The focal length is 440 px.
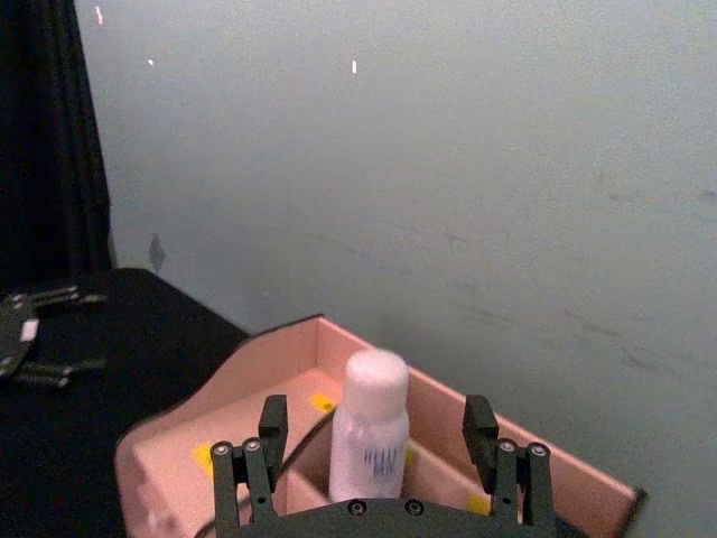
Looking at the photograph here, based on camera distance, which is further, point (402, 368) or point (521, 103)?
point (521, 103)

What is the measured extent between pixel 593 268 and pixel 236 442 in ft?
0.95

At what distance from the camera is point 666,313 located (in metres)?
0.29

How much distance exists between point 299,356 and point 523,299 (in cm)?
20.4

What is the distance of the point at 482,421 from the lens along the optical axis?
0.484 ft

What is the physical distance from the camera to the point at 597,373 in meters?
0.33

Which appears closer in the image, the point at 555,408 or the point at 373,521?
the point at 373,521

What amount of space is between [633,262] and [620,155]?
0.07 m

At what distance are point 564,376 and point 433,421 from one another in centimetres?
11.3

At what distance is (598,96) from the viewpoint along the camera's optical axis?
0.951 ft

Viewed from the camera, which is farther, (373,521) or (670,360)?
(670,360)

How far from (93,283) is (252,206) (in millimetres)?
407

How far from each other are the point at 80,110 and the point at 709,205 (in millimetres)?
1004

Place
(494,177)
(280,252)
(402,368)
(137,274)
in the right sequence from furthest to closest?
(137,274) > (280,252) > (494,177) > (402,368)

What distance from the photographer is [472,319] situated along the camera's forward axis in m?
0.40

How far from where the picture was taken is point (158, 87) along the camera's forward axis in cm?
68.6

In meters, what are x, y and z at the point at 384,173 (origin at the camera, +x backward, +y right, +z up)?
(-0.425, 0.028, 0.092)

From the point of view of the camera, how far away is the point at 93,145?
88.7 cm

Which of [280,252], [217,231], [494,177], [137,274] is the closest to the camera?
[494,177]

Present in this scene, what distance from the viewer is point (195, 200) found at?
68.5 centimetres

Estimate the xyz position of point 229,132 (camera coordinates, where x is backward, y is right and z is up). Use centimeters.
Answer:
(-58.4, -16.8, 18.1)

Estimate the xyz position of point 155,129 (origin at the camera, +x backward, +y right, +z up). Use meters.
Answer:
(-0.723, -0.331, 0.231)

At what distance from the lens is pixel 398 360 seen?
245 mm
